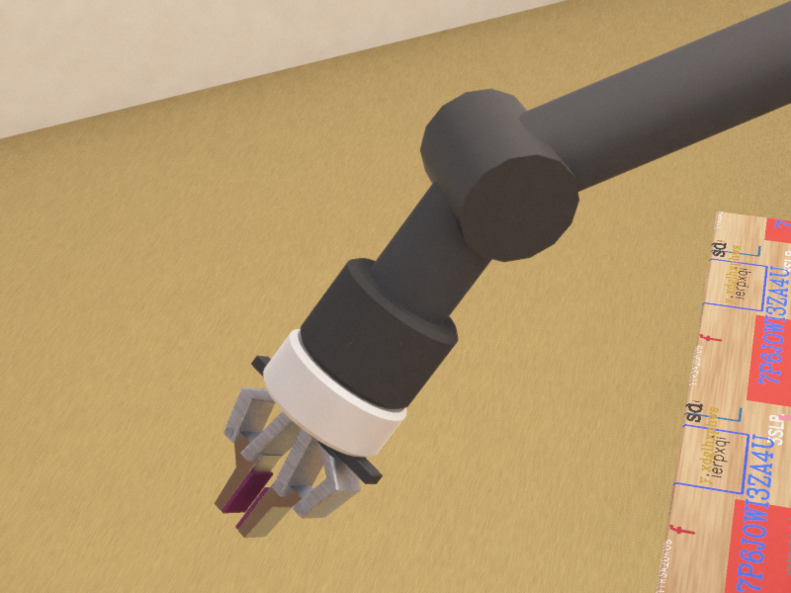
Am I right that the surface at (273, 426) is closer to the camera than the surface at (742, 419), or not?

Yep.

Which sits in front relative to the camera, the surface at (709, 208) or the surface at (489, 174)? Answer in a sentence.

Of the surface at (709, 208) and the surface at (489, 174), nearest the camera position is the surface at (489, 174).

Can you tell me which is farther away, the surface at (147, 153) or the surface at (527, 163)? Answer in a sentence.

Of the surface at (147, 153) and the surface at (527, 163), the more distant from the viewpoint is the surface at (147, 153).

